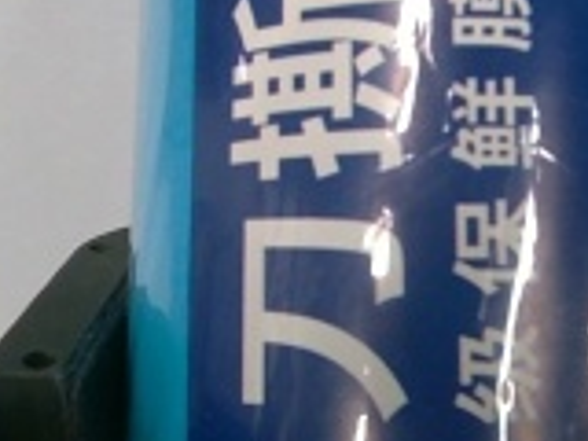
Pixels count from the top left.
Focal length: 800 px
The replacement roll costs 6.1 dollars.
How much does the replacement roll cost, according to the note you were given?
The replacement roll costs 6.1 dollars.
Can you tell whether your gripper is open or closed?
No, only one dark part that may be a finger is visible at the left, so I can't tell whether the gripper is open or closed.
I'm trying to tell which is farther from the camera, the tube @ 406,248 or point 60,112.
point 60,112
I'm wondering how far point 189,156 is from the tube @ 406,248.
~2.0 cm
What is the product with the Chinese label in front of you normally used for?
Wrapping food to keep it fresh
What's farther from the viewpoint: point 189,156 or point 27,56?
point 27,56
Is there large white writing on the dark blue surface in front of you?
Yes, there are large white characters on the dark blue surface.
